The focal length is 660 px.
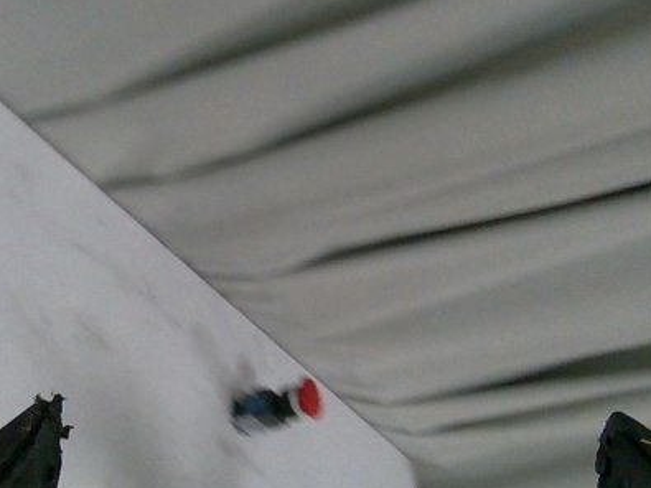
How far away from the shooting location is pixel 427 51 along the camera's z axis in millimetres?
381

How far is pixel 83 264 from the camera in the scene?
1.432 feet

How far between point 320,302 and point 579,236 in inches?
8.95

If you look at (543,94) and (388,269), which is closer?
(543,94)

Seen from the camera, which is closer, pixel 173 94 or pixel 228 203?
pixel 173 94

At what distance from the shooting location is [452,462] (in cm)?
98.5

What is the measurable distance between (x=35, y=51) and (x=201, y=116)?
0.339ft

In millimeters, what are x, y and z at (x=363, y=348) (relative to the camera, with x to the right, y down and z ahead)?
(39, 112, 709)

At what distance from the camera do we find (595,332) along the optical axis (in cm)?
69.2

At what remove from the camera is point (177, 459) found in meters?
0.466

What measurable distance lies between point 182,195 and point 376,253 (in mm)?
169

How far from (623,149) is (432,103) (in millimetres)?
134

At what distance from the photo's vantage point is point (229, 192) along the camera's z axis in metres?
0.469

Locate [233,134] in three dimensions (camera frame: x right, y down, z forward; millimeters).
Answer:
(-61, -71, 428)

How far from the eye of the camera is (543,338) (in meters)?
0.702

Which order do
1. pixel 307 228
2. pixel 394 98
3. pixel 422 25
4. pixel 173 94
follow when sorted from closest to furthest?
pixel 422 25, pixel 173 94, pixel 394 98, pixel 307 228

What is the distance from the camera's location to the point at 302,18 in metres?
0.356

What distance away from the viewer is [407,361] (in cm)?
73.8

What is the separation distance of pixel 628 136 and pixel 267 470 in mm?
399

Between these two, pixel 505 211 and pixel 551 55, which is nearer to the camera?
pixel 551 55

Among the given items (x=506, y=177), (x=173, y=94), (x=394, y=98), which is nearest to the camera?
(x=173, y=94)

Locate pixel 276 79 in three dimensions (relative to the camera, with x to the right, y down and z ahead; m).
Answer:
(-0.030, -0.095, 0.386)

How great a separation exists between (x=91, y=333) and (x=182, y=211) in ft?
0.398
